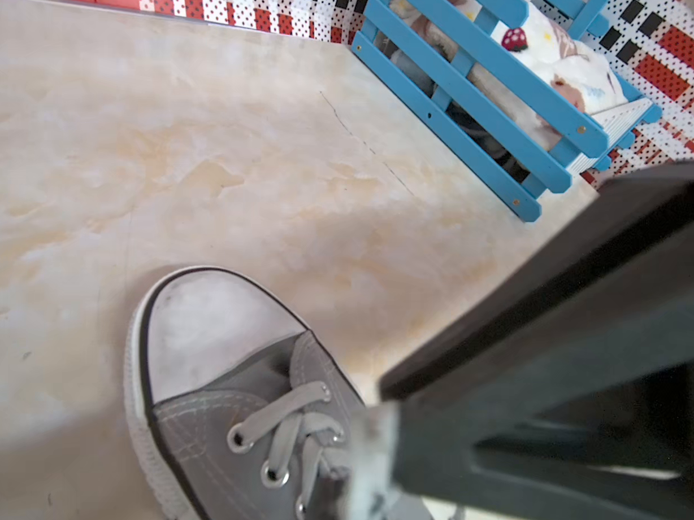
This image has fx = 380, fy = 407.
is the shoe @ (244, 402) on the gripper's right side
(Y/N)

N.

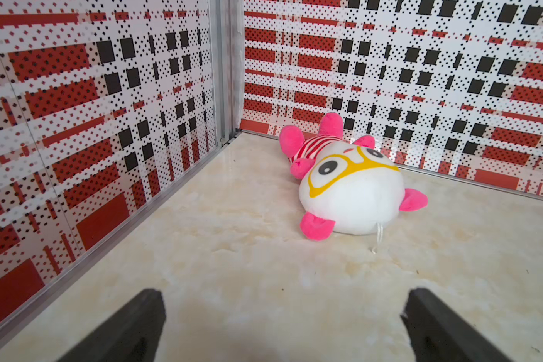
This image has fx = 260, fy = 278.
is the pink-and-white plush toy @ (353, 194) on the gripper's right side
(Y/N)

Y.

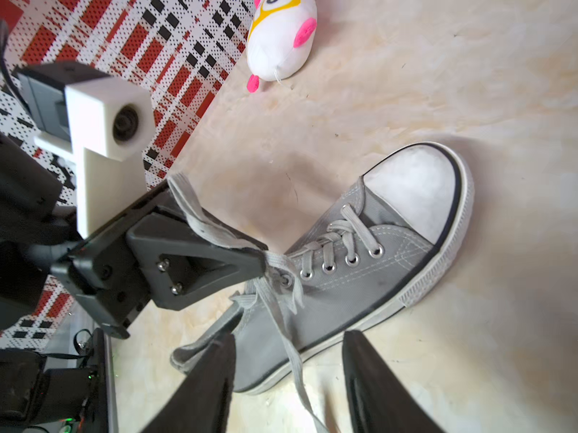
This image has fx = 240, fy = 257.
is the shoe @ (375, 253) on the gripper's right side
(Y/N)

Y.

